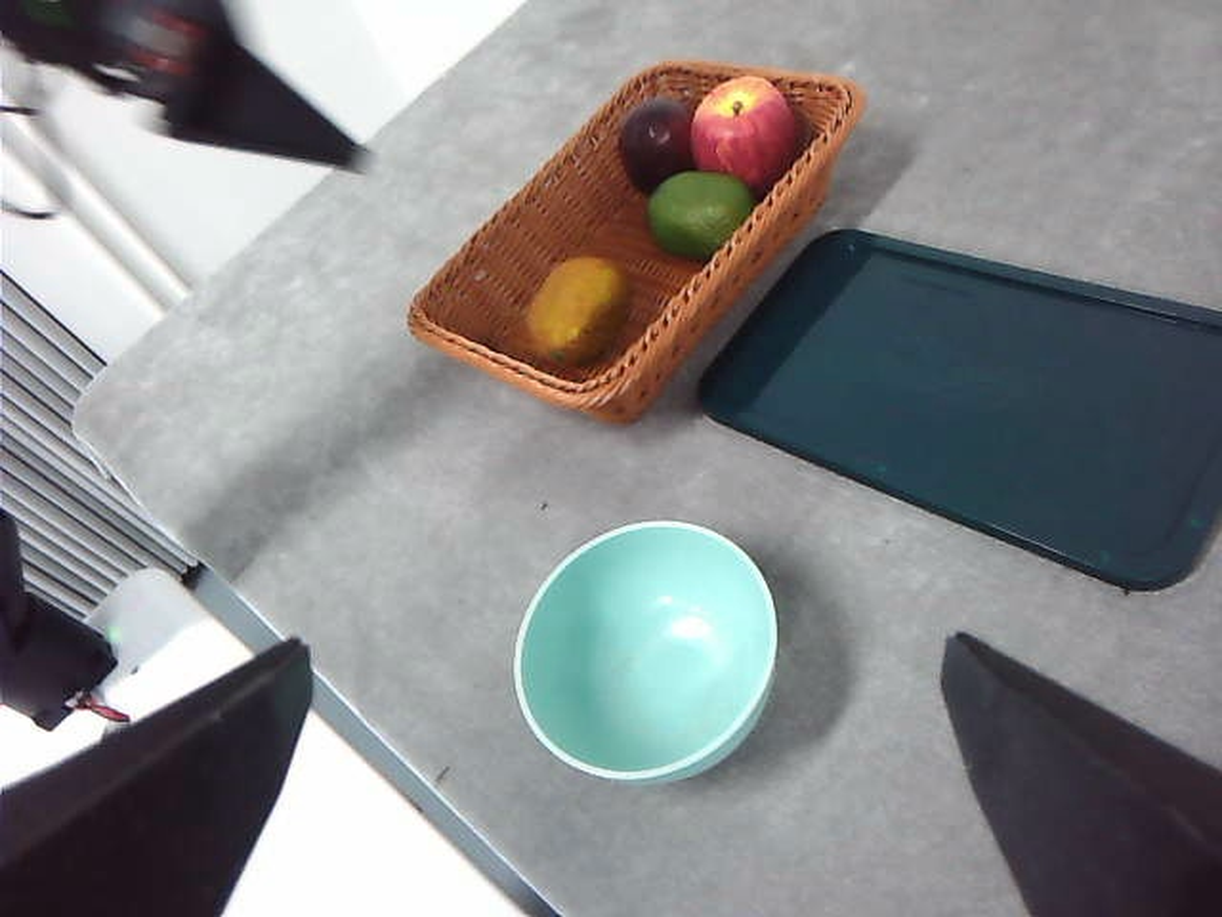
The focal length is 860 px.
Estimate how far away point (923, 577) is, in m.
0.41
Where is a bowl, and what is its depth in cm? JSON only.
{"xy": [646, 652], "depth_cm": 42.9}
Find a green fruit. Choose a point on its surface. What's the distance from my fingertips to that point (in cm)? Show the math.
Where the fingertips would meet: at (633, 663), depth: about 12.3 cm
Green fruit: at (701, 209), depth: about 53.2 cm
Forward = object depth - fingertip depth = 53.2 - 12.3 = 40.9 cm
Right of the fingertips: about 4.5 cm
Down from the fingertips: about -18.2 cm
Total distance = sqrt(forward^2 + right^2 + down^2) = sqrt(40.9^2 + 4.5^2 + (-18.2)^2) = 45.0 cm
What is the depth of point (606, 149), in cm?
62.1
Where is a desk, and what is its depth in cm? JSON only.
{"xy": [344, 480], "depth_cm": 58.1}
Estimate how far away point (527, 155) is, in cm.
74.6
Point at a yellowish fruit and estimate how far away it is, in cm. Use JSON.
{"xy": [575, 308], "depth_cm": 52.4}
